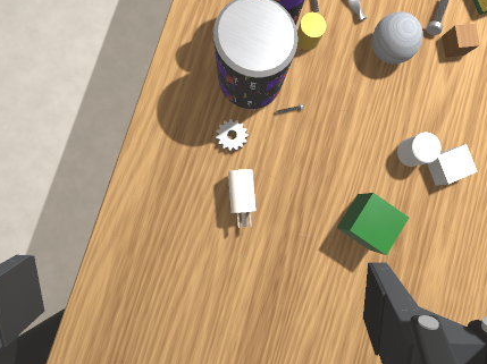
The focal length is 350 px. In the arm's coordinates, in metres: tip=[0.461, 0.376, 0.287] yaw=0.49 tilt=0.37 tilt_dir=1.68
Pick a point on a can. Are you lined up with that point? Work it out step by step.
Can: at (253, 50)
Going straight down, the gripper lands at: (223, 231)
Gap right in the picture ~ 0.022 m
Gap up in the picture ~ 0.163 m
Picture right, in the arm's axes = (cos(yaw), sin(yaw)) = (cos(0.49), sin(0.49)) = (0.882, 0.471)
Picture up, in the arm's axes = (-sin(yaw), cos(yaw)) = (-0.471, 0.882)
Move = gap right * picture right + gap up * picture up = 0.022 * (0.882, 0.471) + 0.163 * (-0.471, 0.882) = (-0.057, 0.154) m
Goal = tip + move = (0.461, 0.376) + (-0.057, 0.154) = (0.404, 0.530) m
Distance to move = sqrt((-0.057)**2 + 0.154**2) = 0.164 m
Lined up (within 0.02 m)? 0.164 >= 0.02, so no
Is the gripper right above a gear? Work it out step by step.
Gear: at (235, 129)
Going straight down, the gripper lands at: (223, 231)
Gap right in the picture ~ 0.009 m
Gap up in the picture ~ 0.115 m
Picture right, in the arm's axes = (cos(yaw), sin(yaw)) = (cos(0.49), sin(0.49)) = (0.882, 0.471)
Picture up, in the arm's axes = (-sin(yaw), cos(yaw)) = (-0.471, 0.882)
Move = gap right * picture right + gap up * picture up = 0.009 * (0.882, 0.471) + 0.115 * (-0.471, 0.882) = (-0.046, 0.106) m
Goal = tip + move = (0.461, 0.376) + (-0.046, 0.106) = (0.415, 0.482) m
Distance to move = sqrt((-0.046)**2 + 0.106**2) = 0.116 m
Lined up (within 0.02 m)? 0.116 >= 0.02, so no
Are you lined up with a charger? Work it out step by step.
Charger: at (242, 193)
Going straight down, the gripper lands at: (223, 231)
Gap right in the picture ~ 0.019 m
Gap up in the picture ~ 0.042 m
Picture right, in the arm's axes = (cos(yaw), sin(yaw)) = (cos(0.49), sin(0.49)) = (0.882, 0.471)
Picture up, in the arm's axes = (-sin(yaw), cos(yaw)) = (-0.471, 0.882)
Move = gap right * picture right + gap up * picture up = 0.019 * (0.882, 0.471) + 0.042 * (-0.471, 0.882) = (-0.003, 0.046) m
Goal = tip + move = (0.461, 0.376) + (-0.003, 0.046) = (0.458, 0.422) m
Distance to move = sqrt((-0.003)**2 + 0.046**2) = 0.046 m
Lined up (within 0.02 m)? 0.046 >= 0.02, so no
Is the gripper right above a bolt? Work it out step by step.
Bolt: at (290, 109)
Going straight down, the gripper lands at: (223, 231)
Gap right in the picture ~ 0.072 m
Gap up in the picture ~ 0.144 m
Picture right, in the arm's axes = (cos(yaw), sin(yaw)) = (cos(0.49), sin(0.49)) = (0.882, 0.471)
Picture up, in the arm's axes = (-sin(yaw), cos(yaw)) = (-0.471, 0.882)
Move = gap right * picture right + gap up * picture up = 0.072 * (0.882, 0.471) + 0.144 * (-0.471, 0.882) = (-0.004, 0.161) m
Goal = tip + move = (0.461, 0.376) + (-0.004, 0.161) = (0.457, 0.537) m
Distance to move = sqrt((-0.004)**2 + 0.161**2) = 0.161 m
Lined up (within 0.02 m)? 0.161 >= 0.02, so no
